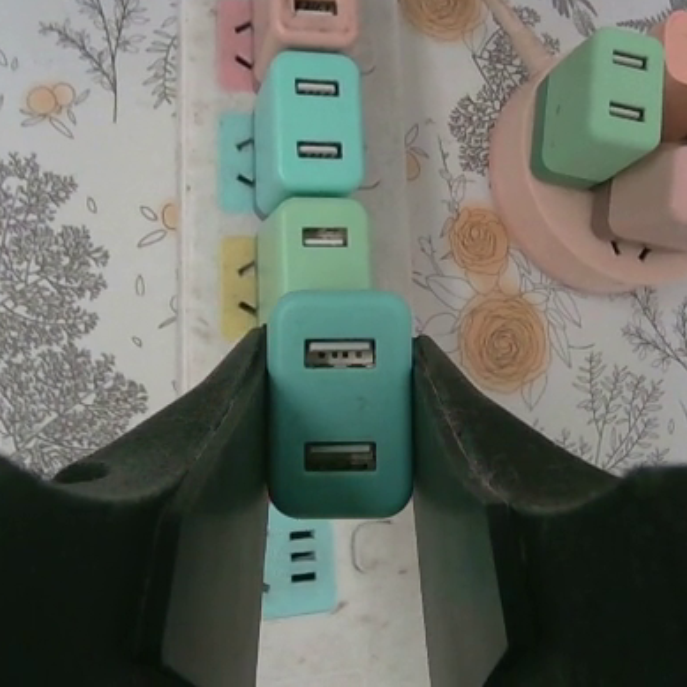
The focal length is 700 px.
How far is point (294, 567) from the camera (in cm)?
21.3
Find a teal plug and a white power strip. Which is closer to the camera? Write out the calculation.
Teal plug: at (339, 449), depth ≈ 12.1 cm
White power strip: at (209, 193), depth ≈ 22.5 cm
Compare the depths: 12.1 < 22.5
Closer to the camera: teal plug
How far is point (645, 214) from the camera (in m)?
0.231
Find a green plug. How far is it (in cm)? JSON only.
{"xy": [315, 251], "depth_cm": 18.3}
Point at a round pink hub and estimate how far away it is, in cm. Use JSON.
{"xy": [560, 255], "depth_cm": 26.5}
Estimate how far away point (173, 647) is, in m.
0.064
